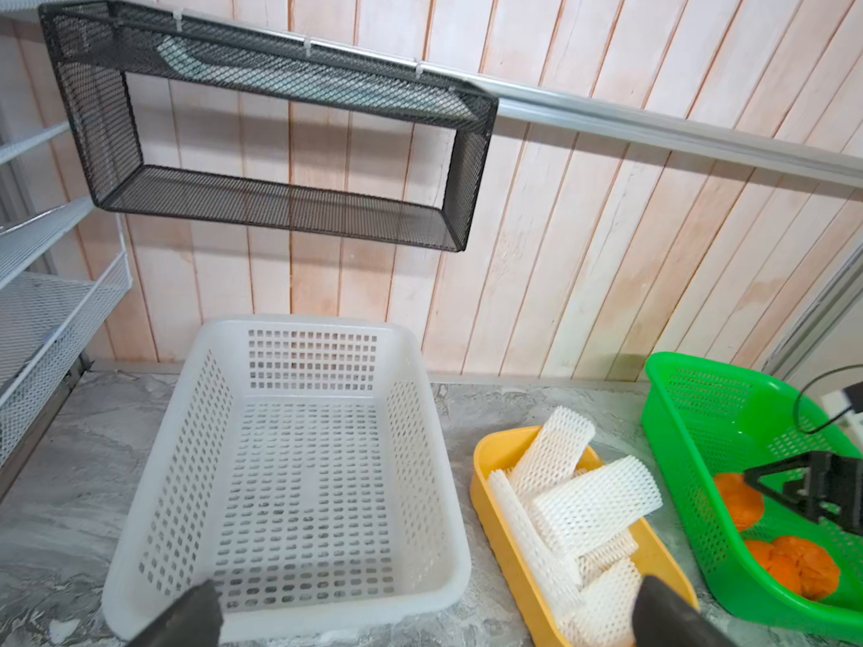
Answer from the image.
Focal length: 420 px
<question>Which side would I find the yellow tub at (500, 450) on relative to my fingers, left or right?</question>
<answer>Right</answer>
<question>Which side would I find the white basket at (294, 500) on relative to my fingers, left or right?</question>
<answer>Left</answer>
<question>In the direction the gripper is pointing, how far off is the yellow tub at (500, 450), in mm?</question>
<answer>350 mm</answer>
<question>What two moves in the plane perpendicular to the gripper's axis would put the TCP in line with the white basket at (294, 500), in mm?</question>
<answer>Left by 143 mm; down by 253 mm</answer>
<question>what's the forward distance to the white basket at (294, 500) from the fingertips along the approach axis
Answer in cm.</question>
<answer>28.8 cm</answer>
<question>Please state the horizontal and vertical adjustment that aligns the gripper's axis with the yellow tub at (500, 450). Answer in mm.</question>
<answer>Right by 92 mm; down by 239 mm</answer>
